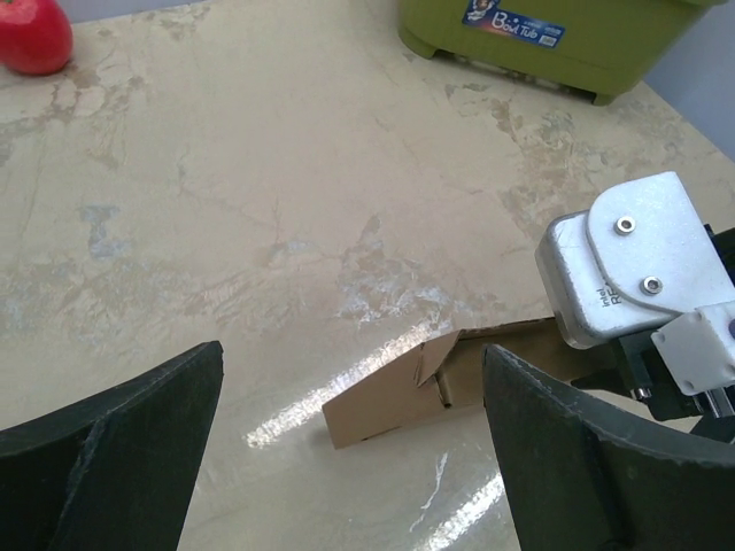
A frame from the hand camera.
(1) Depth-wise, how much farther is the surface at (67, 155) than the surface at (263, 448)?
(a) 3.0 centimeters
(b) 4.8 centimeters
(c) 7.6 centimeters
(d) 1.9 centimeters
Solution: c
(2) How far would I have to move to get from the surface at (414, 188) to the surface at (67, 155) in a straight line?
(a) 33.1 centimeters
(b) 16.2 centimeters
Solution: a
(3) Figure out whether the surface at (384, 77) or the surface at (100, 290) is nearer the camera.
(a) the surface at (100, 290)
(b) the surface at (384, 77)
Solution: a
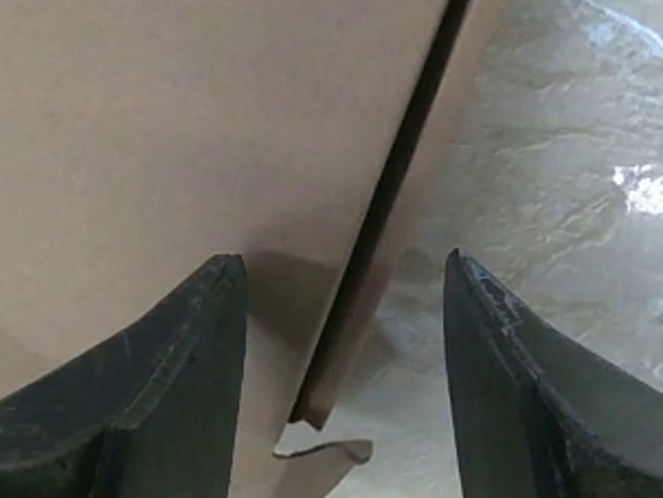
(4) Depth-wise, how much farther is the surface at (569, 88) than the surface at (113, 433)?
(a) 89.5 centimeters
(b) 20.4 centimeters
(c) 9.8 centimeters
(d) 42.8 centimeters
Solution: c
(5) How far would I have to move to get from the surface at (569, 88) to the surface at (40, 27) in a straight line?
(a) 2.8 centimeters
(b) 10.3 centimeters
(c) 1.5 centimeters
(d) 5.4 centimeters
Solution: b
(6) Figure out whether the surface at (514, 213) or the surface at (288, 154) is nearer the camera.
(a) the surface at (514, 213)
(b) the surface at (288, 154)
Solution: b
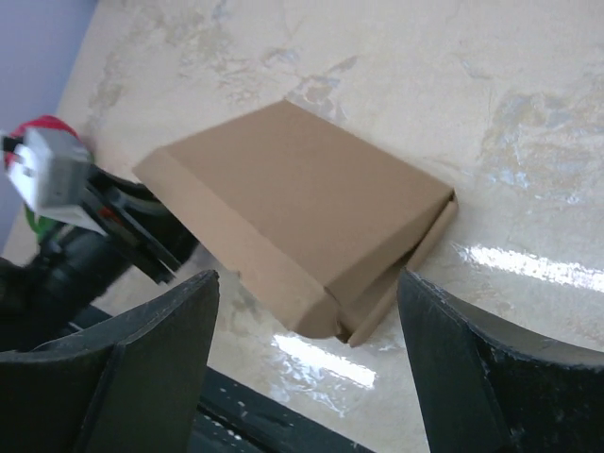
(7) Depth-wise, how much farther is the surface at (211, 18) than the surface at (481, 426)?
(a) 19.3 centimeters
(b) 42.3 centimeters
Solution: b
(8) How far would I have to move to get from the surface at (286, 384) to the surface at (481, 426) in a straight line?
(a) 27.1 centimeters
(b) 14.7 centimeters
Solution: a
(9) Figure out whether the surface at (57, 162) or the surface at (79, 282) is nearer the camera.
(a) the surface at (79, 282)
(b) the surface at (57, 162)
Solution: b
